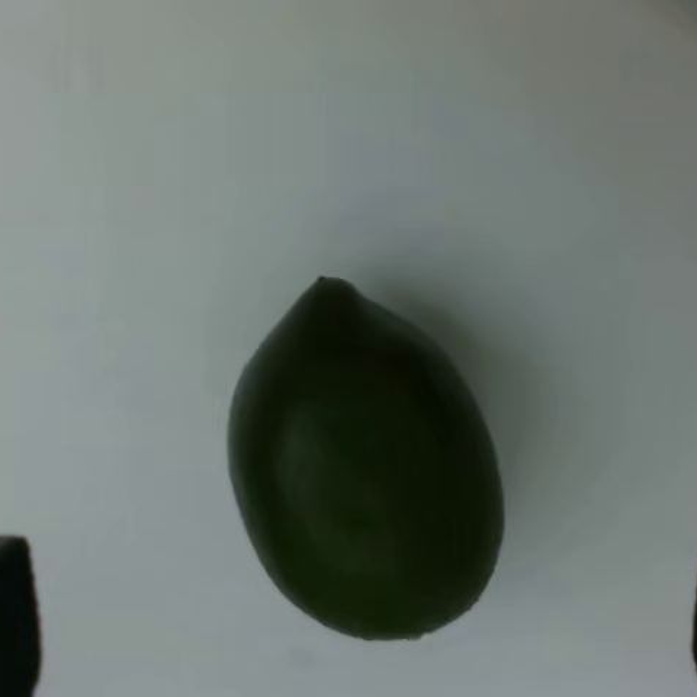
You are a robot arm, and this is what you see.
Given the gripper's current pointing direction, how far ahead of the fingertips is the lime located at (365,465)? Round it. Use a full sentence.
Depth-wise, along the approach, the lime located at (365,465) lies in front of the fingers by 2 inches.

